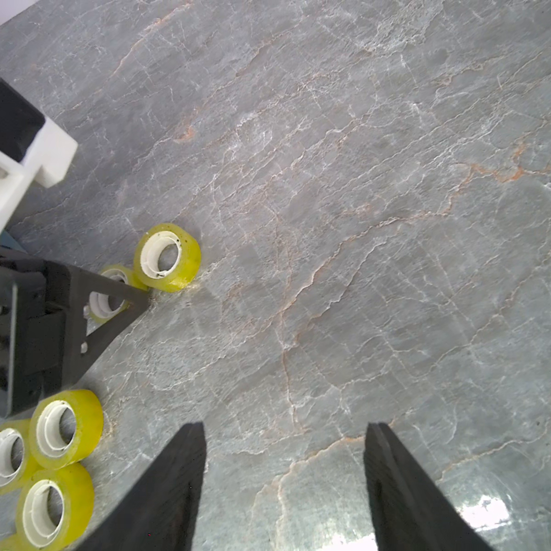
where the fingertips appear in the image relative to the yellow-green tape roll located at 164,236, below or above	below
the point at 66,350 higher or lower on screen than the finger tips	higher
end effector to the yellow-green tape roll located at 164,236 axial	17 centimeters
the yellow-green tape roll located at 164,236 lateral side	left
